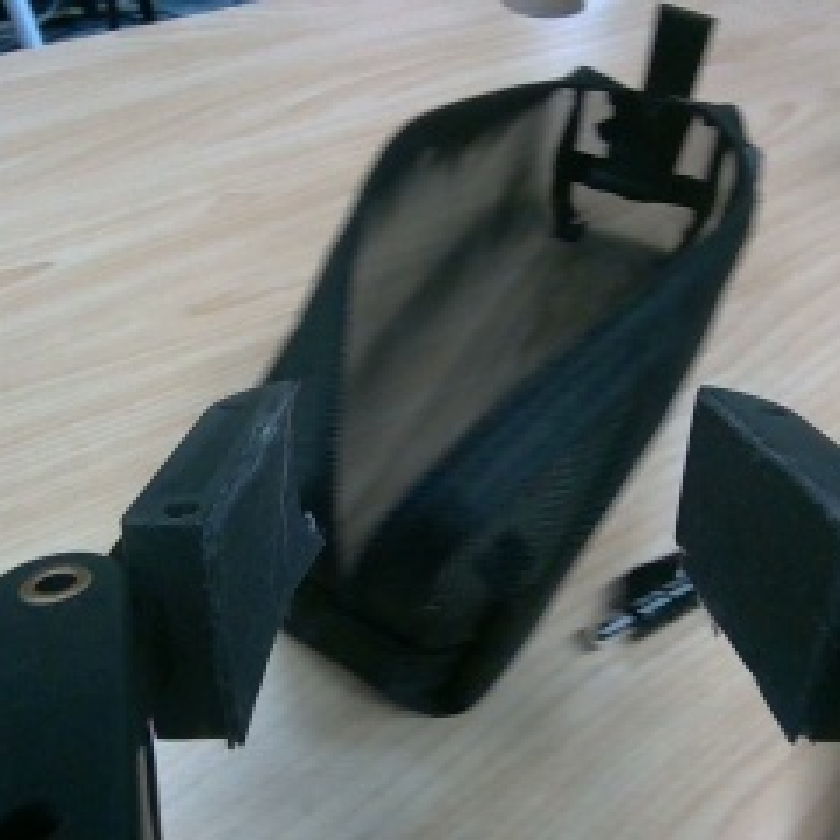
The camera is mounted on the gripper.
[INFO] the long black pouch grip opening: 7.9 centimetres
